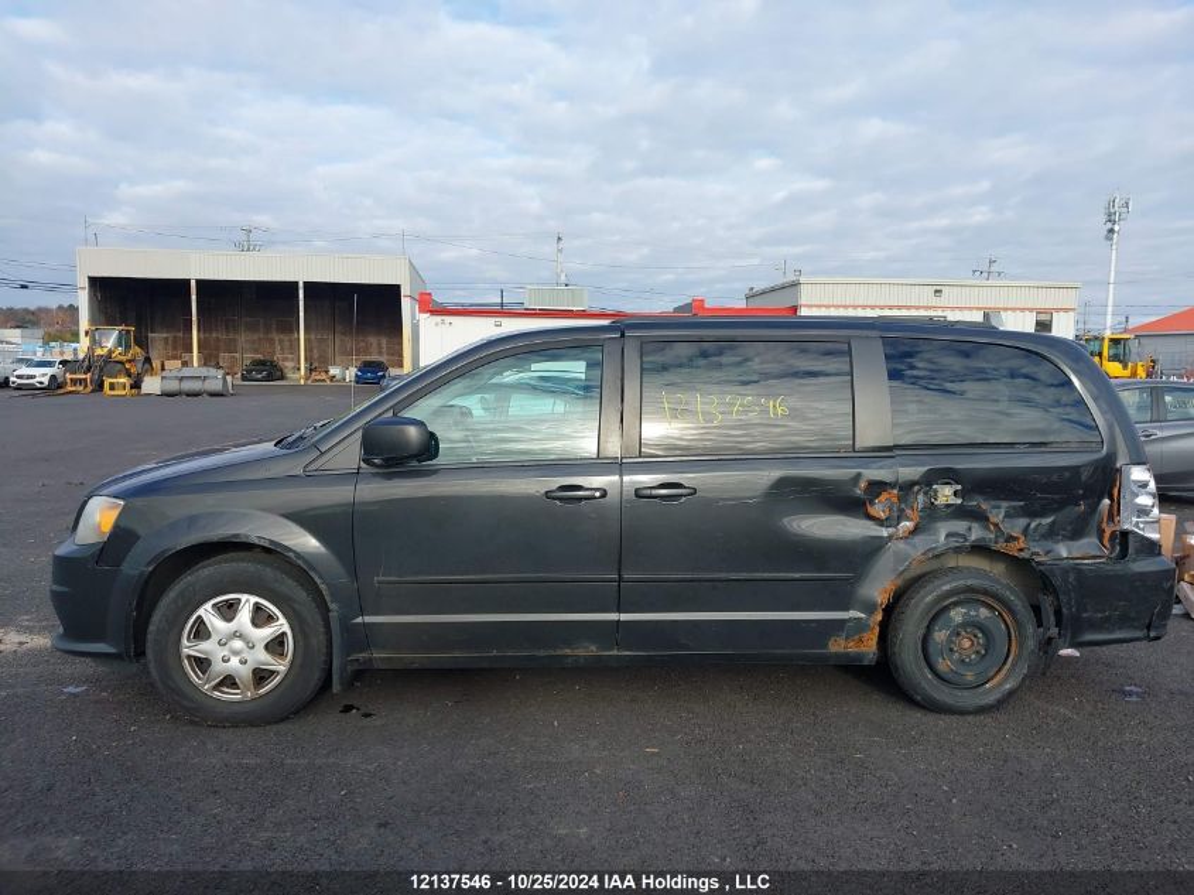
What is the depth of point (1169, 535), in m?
5.59
